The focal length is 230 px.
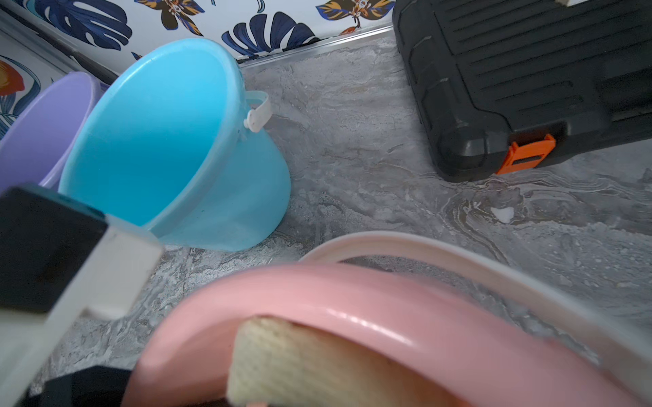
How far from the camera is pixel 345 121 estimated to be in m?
0.37

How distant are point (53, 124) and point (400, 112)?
22.67 inches

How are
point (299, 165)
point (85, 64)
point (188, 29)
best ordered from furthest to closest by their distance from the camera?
point (85, 64) → point (188, 29) → point (299, 165)

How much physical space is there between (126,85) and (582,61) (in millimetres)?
483

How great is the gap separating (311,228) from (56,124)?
467 mm

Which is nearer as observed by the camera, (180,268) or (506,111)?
(506,111)

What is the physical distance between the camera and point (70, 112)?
0.37 m

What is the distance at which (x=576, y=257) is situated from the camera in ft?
0.74

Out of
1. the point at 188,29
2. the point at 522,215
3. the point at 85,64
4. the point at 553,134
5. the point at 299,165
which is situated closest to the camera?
the point at 553,134

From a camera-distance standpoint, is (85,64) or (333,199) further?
(85,64)

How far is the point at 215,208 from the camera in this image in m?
0.21

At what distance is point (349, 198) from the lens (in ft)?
1.06

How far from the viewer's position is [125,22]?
483 millimetres

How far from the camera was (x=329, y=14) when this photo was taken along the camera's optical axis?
0.43 m

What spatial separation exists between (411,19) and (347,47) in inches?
5.88

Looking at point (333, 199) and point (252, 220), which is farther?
point (333, 199)

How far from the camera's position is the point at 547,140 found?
0.693 ft

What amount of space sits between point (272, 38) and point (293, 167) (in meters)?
0.30

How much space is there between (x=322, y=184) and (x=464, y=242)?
0.19m

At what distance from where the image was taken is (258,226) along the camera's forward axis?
0.29 metres

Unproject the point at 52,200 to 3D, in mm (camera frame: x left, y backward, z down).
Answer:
(79, -68, 0)

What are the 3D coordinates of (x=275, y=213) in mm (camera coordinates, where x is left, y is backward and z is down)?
(56, -307, 17)

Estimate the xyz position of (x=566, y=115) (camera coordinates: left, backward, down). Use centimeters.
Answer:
(-22.1, -20.0, -6.9)
